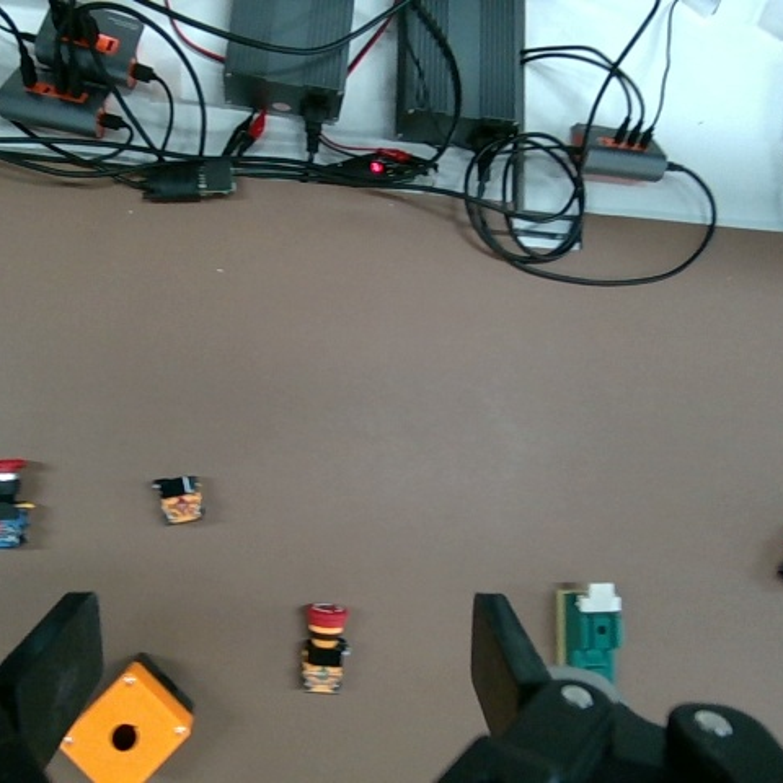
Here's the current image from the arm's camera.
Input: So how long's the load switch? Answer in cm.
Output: 8.5 cm.
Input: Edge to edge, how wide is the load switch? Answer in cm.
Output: 6.1 cm.
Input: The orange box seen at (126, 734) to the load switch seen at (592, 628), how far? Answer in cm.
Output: 42.4 cm.
